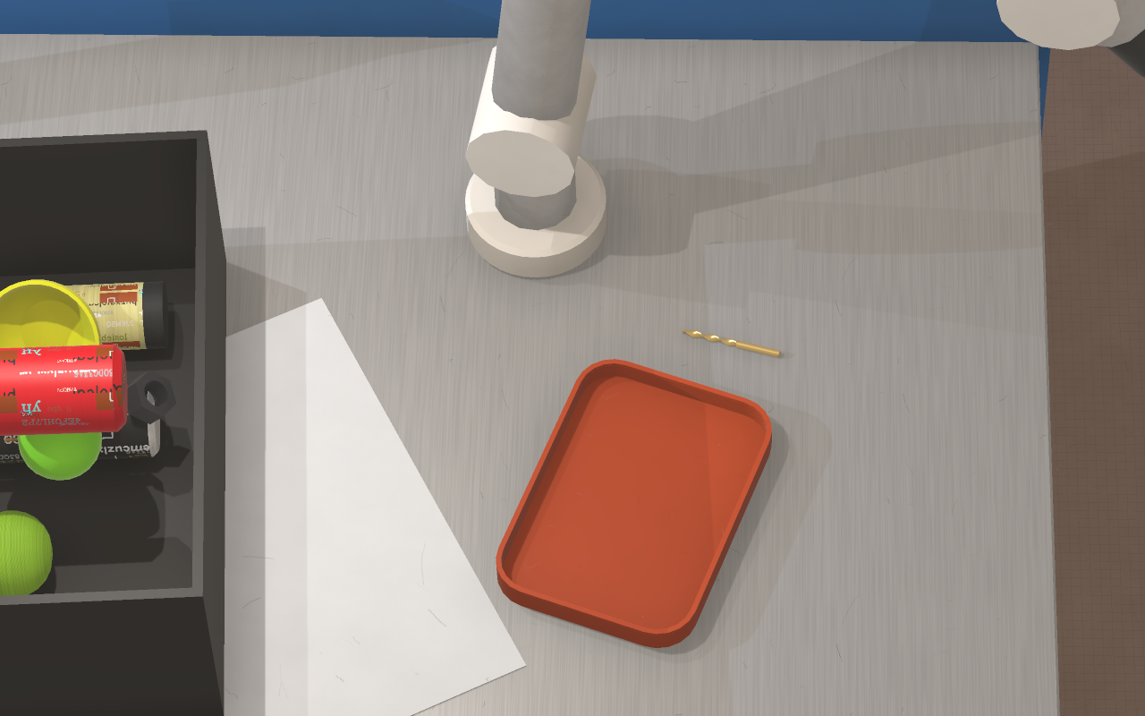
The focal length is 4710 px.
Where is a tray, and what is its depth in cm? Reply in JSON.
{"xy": [634, 503], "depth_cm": 349.1}
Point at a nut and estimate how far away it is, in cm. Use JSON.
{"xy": [157, 392], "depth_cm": 348.6}
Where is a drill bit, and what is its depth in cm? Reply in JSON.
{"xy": [735, 343], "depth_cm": 356.5}
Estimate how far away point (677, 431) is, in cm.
352.5
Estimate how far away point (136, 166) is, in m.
3.50
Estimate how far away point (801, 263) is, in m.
3.61
